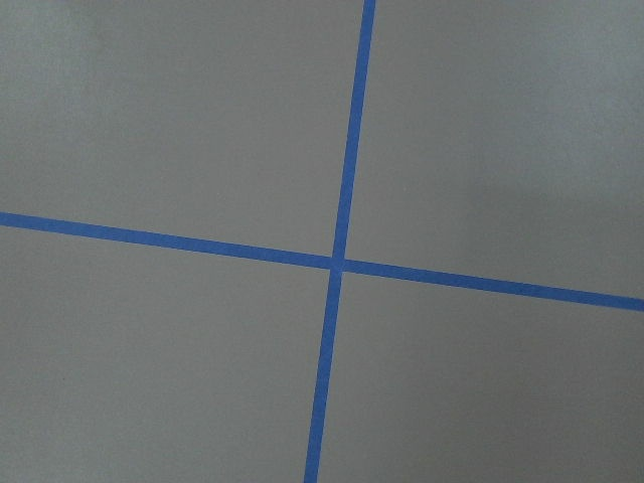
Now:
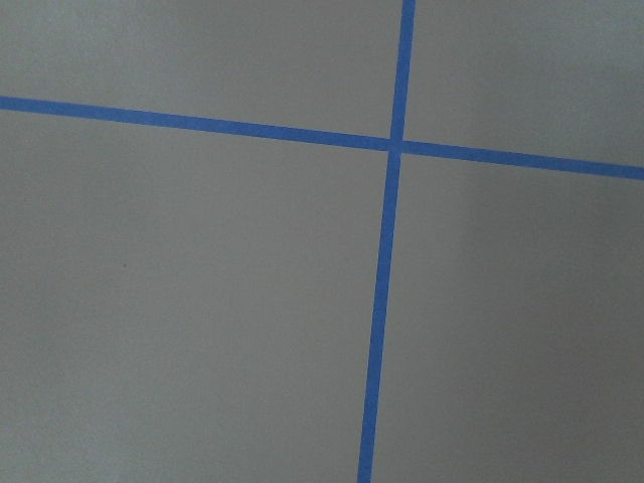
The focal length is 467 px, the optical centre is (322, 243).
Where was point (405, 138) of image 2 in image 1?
[346, 257]
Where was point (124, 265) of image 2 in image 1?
[64, 376]
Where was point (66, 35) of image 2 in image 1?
[22, 148]
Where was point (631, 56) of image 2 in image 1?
[561, 184]
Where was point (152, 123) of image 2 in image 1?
[101, 235]
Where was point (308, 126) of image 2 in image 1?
[254, 242]
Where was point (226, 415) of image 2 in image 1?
out of view
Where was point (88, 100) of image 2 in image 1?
[38, 211]
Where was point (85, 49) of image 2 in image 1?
[39, 162]
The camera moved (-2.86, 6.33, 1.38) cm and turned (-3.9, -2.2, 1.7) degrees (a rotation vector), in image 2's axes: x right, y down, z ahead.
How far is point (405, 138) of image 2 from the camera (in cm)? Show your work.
In image 1: (346, 257)
Lens distortion: small
Corrected for the turn = (346, 257) rotated by (3.9, 2.2, -1.7) degrees = (364, 224)
Disparity in y = 224 − 138 = 86 px
Pixels from centre = 224 − 243 = -19 px
Depth = (focal length × move down − pixels from centre × move ahead) / disparity = (467 × 6.33 − (-19) × 1.38) / 86 = (2956.11 − (-26.22)) / 86 = 2982.33 / 86 = 34.7 cm
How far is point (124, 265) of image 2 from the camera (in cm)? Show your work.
In image 1: (64, 376)
Lens distortion: small
Corrected for the turn = (64, 376) rotated by (3.9, 2.2, -1.7) degrees = (94, 347)
Disparity in y = 347 − 265 = 82 px
Pixels from centre = 347 − 243 = 104 px
Depth = (focal length × move down − pixels from centre × move ahead) / disparity = (467 × 6.33 − 104 × 1.38) / 82 = (2956.11 − 143.52) / 82 = 2812.59 / 82 = 34.3 cm
